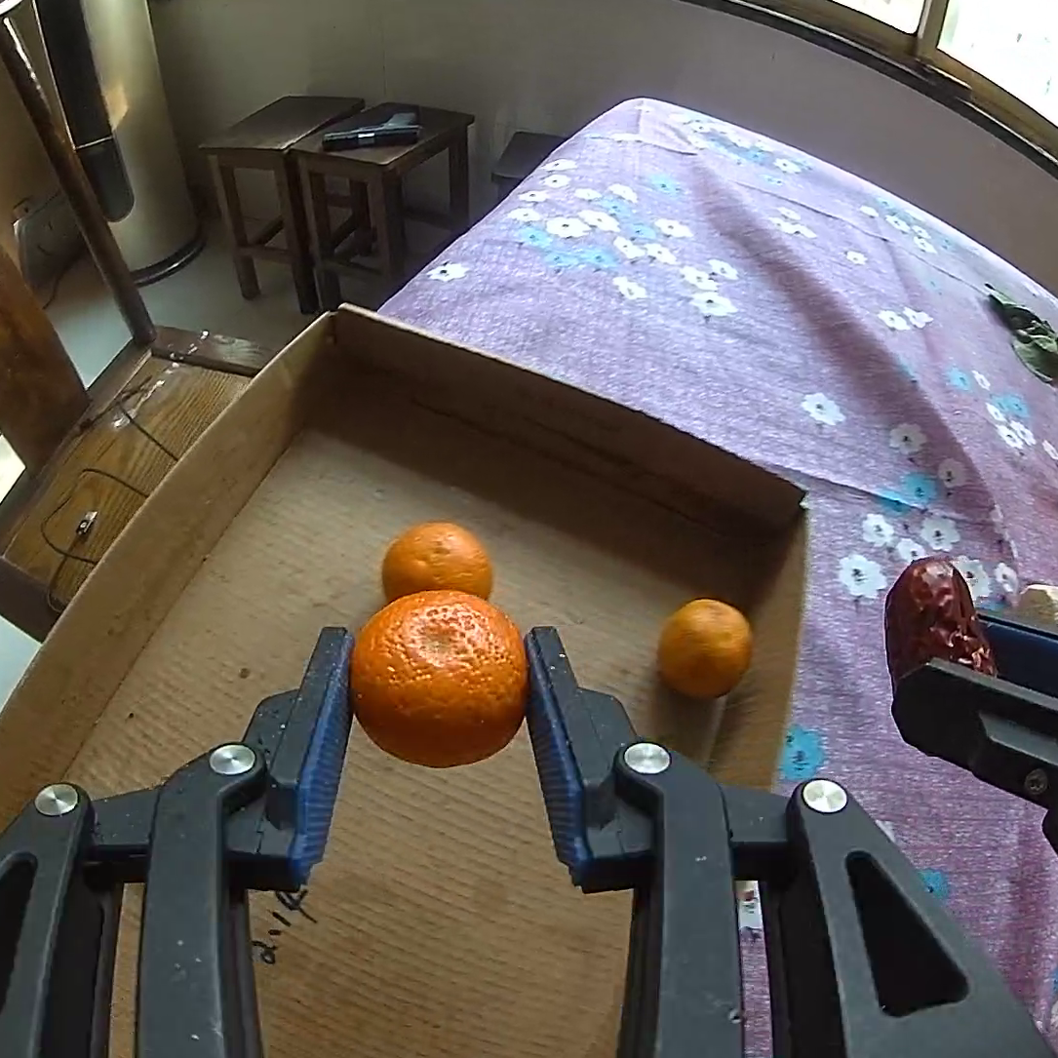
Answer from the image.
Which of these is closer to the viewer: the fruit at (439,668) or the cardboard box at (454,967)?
the fruit
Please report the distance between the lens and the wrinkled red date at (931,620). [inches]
4 in
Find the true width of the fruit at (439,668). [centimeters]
3 cm
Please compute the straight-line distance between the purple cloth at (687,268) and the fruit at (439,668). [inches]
13 in
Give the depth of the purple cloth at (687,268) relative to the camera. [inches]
13 in
